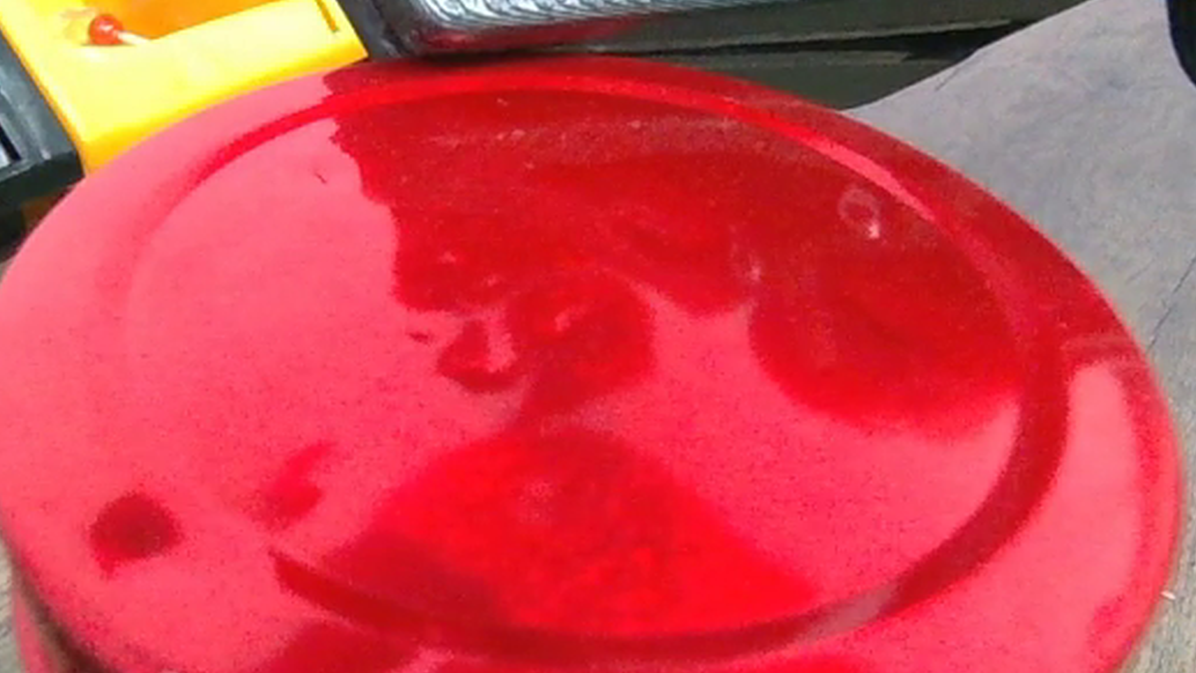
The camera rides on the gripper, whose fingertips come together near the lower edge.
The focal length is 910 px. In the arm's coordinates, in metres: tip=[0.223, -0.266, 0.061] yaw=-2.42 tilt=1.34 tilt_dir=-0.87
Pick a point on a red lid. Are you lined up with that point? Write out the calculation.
Red lid: at (581, 452)
Where the gripper would land if lowered straight down: (517, 645)
Offset right in the image ≈ -0.001 m
Offset up in the image ≈ -0.019 m, ignoring height (the point only appears above the landing spot because of the viewpoint)
Image right, in the arm's axes = (cos(yaw), sin(yaw)) = (cos(-2.42), sin(-2.42)) = (-0.751, -0.661)
Image up, in the arm's axes = (-sin(yaw), cos(yaw)) = (0.661, -0.751)
Move = offset right × image right + offset up × image up = -0.001 × (-0.751, -0.661) + (-0.019) × (0.661, -0.751) = (-0.012, 0.015) m
New position = tip + move = (0.223, -0.266) + (-0.012, 0.015) = (0.211, -0.251) m
Length of the move = √((-0.012)² + 0.015²) = 0.019 m
Lined up (within 0.02 m)? 0.019 < 0.02, so yes
